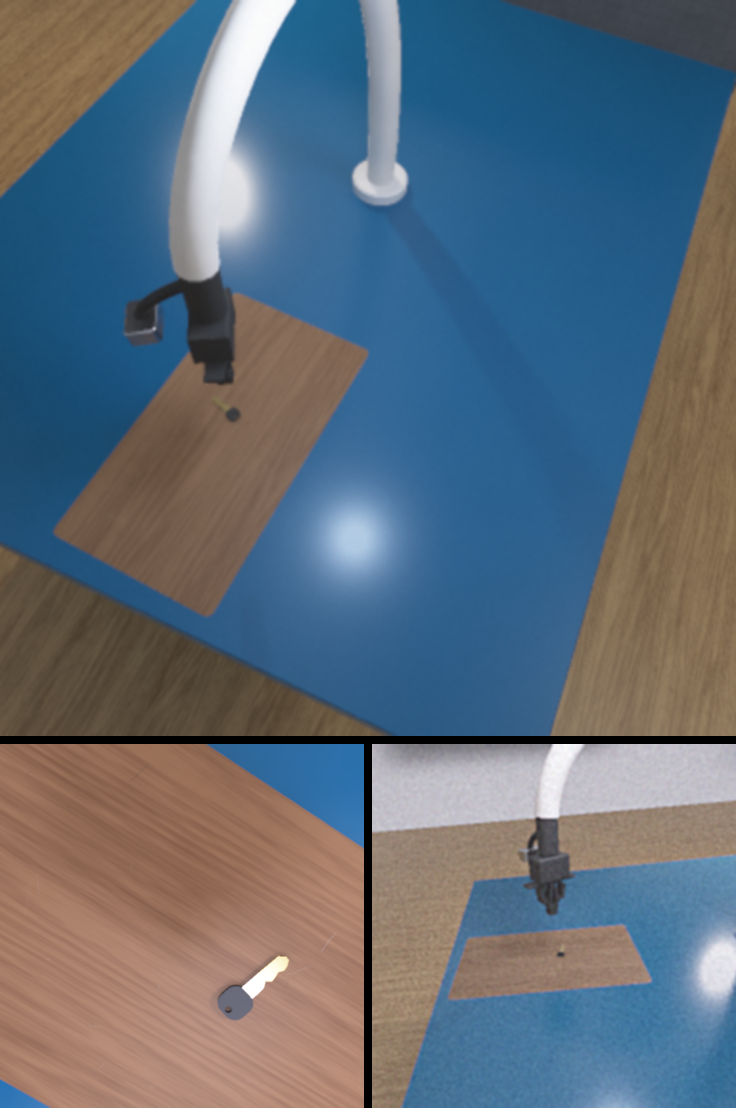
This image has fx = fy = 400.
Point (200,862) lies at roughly 21.6 centimetres from the camera.
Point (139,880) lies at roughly 22.1 centimetres from the camera.
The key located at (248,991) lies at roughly 22.0 centimetres from the camera.
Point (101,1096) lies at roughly 23.9 centimetres from the camera.
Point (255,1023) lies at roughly 22.5 centimetres from the camera.
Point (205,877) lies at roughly 21.7 centimetres from the camera.
